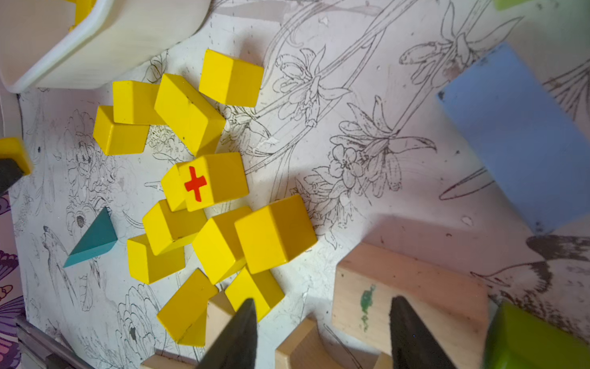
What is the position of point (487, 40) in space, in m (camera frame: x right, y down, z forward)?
(0.079, -0.055, 0.099)

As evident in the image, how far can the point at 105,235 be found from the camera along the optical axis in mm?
319

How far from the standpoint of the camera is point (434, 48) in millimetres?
111

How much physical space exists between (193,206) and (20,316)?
0.69 m

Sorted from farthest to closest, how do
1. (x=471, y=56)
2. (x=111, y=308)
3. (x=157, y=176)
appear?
(x=111, y=308) > (x=157, y=176) > (x=471, y=56)

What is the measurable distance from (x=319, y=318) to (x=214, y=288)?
0.322 feet

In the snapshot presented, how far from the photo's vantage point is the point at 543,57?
8.9 cm

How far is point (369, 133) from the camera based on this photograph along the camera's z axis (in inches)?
5.31

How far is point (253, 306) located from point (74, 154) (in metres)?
0.38

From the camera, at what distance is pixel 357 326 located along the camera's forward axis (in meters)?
0.12

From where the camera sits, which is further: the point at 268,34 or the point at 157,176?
the point at 157,176

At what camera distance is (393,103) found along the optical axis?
0.12 metres

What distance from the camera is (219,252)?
171 millimetres

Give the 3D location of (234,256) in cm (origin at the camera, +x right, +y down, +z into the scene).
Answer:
(-3.4, 3.8, 16.4)

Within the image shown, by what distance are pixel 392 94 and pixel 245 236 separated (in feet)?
0.35

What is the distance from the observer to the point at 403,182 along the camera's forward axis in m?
0.13

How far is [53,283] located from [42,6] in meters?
0.38

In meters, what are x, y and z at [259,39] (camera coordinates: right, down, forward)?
(-0.022, -0.086, 0.169)

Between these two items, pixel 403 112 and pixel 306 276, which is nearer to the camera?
pixel 403 112

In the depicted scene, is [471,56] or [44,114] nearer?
[471,56]

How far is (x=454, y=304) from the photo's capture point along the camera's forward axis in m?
0.10

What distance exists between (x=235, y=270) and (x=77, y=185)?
0.31m

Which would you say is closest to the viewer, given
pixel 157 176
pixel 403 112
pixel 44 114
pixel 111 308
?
pixel 403 112
